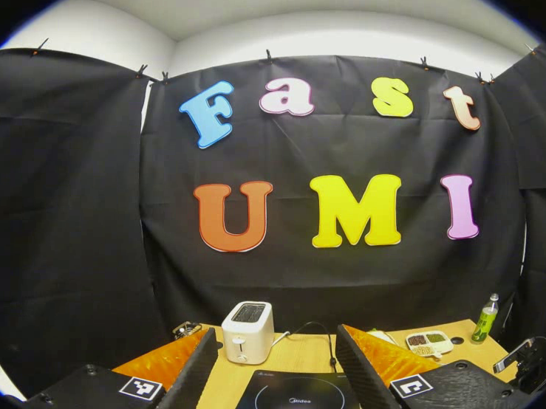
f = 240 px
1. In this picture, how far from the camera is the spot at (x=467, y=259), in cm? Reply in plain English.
The spot at (x=467, y=259) lies at roughly 73.1 cm from the camera.
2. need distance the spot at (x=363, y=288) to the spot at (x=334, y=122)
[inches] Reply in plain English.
The vector from the spot at (x=363, y=288) to the spot at (x=334, y=122) has a length of 30.2 in.
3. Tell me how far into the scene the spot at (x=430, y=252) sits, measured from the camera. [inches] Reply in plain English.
The estimated depth of the spot at (x=430, y=252) from the camera is 30.6 in.
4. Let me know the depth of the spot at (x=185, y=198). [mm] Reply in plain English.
The distance between the lens and the spot at (x=185, y=198) is 957 mm.
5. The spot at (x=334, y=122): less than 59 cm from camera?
No
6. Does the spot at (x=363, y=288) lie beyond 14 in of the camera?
Yes
